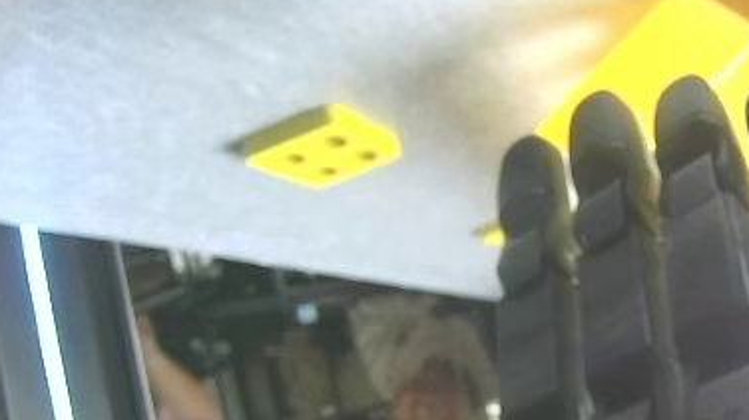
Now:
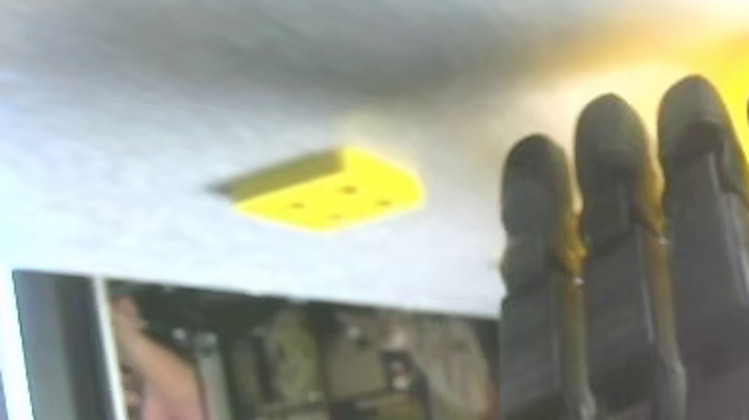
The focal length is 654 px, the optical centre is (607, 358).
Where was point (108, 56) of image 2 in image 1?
[149, 22]
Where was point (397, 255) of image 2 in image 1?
[386, 222]
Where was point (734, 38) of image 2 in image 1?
out of view
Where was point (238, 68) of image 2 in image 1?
[245, 31]
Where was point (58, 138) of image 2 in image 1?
[108, 97]
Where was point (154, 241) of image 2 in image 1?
[178, 204]
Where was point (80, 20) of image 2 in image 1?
out of view
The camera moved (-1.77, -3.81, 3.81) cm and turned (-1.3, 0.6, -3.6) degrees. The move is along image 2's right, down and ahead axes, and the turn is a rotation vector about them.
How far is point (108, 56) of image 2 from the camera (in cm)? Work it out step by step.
Match in image 1: (149, 22)
Lens distortion: small
Corrected for the turn = (149, 22) rotated by (1.3, -0.6, 3.6) degrees = (156, -29)
Shift in y = -29 − 56 = -85 px
Pixels from centre = -29 − 358 = -387 px
Depth = (focal length × move down − pixels from centre × move ahead) / shift = (654 × (-3.81) − (-387) × 3.81) / (-85) = (-2491.74 − (-1474.47)) / (-85) = -1017.27 / (-85) = 12.0 cm
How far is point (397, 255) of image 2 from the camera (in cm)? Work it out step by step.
Match in image 1: (386, 222)
Lens distortion: small
Corrected for the turn = (386, 222) rotated by (1.3, -0.6, 3.6) degrees = (387, 192)
Shift in y = 192 − 255 = -63 px
Pixels from centre = 192 − 358 = -166 px
Depth = (focal length × move down − pixels from centre × move ahead) / shift = (654 × (-3.81) − (-166) × 3.81) / (-63) = (-2491.74 − (-632.46)) / (-63) = -1859.28 / (-63) = 29.5 cm
